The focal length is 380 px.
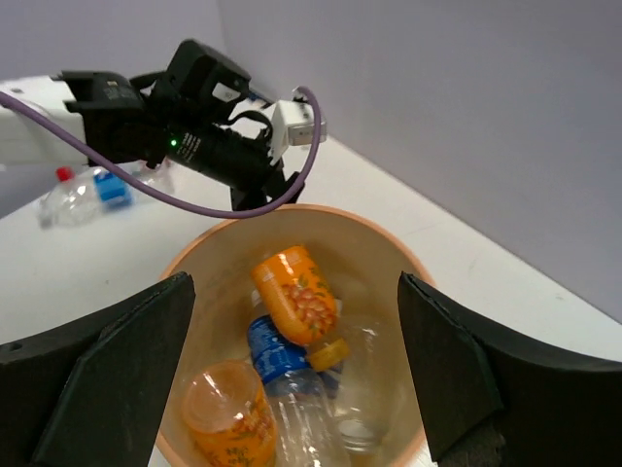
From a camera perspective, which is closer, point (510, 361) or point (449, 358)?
point (510, 361)

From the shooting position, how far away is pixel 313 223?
371mm

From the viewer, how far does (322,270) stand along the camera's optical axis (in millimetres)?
421

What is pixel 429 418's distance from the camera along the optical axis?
0.363ft

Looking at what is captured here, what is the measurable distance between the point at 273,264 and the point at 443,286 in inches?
13.11

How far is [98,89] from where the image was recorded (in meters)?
0.324

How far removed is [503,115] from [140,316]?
0.525 m

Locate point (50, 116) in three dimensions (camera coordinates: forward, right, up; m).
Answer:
(0.288, -0.200, 0.094)

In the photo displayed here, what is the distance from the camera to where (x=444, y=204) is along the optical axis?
0.665 metres

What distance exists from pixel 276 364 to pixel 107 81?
304mm

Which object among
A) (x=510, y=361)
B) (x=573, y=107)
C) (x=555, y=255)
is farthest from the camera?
(x=555, y=255)

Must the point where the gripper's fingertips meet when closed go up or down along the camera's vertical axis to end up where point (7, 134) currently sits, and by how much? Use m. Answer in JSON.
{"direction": "up", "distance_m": 0.094}

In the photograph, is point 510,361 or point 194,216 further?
point 194,216

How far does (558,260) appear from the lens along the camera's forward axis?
56.5cm

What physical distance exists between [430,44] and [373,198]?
0.264 metres

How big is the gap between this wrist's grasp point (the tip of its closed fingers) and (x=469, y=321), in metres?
0.071

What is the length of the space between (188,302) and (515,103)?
490 mm

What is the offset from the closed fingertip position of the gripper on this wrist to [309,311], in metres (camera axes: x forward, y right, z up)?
(0.204, 0.005, -0.051)

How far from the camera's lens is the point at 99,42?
0.660 metres

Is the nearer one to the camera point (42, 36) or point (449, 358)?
point (449, 358)

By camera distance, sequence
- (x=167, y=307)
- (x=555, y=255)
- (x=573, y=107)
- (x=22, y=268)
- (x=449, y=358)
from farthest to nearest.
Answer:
(x=22, y=268)
(x=555, y=255)
(x=573, y=107)
(x=167, y=307)
(x=449, y=358)

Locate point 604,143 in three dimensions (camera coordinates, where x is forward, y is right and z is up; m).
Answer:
(0.430, 0.334, 0.109)

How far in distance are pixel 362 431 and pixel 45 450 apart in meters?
0.394

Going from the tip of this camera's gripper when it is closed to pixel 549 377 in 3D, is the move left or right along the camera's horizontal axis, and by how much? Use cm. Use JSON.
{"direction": "right", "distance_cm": 4.1}

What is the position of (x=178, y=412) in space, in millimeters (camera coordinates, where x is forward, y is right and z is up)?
(307, -108, -140)

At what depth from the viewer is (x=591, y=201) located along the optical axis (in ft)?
1.569

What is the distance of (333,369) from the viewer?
418 mm
